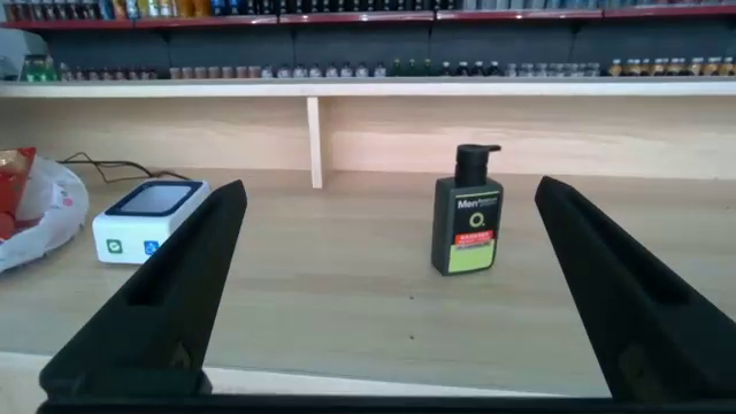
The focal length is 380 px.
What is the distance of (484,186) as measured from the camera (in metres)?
0.357

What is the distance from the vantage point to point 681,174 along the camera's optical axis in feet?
1.977

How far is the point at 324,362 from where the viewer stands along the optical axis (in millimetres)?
269

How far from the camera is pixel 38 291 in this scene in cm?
36.6

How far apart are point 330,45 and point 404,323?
6.509 ft

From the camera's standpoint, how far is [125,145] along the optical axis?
0.741 metres

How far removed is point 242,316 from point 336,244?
13.9cm

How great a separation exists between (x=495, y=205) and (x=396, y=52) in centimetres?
181.4

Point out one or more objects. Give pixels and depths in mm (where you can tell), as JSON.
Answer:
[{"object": "white scanner box", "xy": [150, 215], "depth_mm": 394}, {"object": "white shopping bag", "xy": [41, 212]}, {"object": "dark pump bottle", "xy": [468, 215], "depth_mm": 357}]

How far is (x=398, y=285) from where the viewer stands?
350mm

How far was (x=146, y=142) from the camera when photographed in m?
0.729

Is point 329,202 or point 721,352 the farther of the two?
point 329,202

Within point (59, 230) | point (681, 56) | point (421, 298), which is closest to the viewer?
point (421, 298)

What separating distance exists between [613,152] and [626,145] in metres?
0.020

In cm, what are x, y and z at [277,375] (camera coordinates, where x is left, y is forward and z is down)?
(6.0, 26.2, 11.8)

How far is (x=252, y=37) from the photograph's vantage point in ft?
6.743

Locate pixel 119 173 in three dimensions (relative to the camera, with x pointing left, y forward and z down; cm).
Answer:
(46.7, 71.2, -6.7)

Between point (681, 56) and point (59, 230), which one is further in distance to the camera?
point (681, 56)
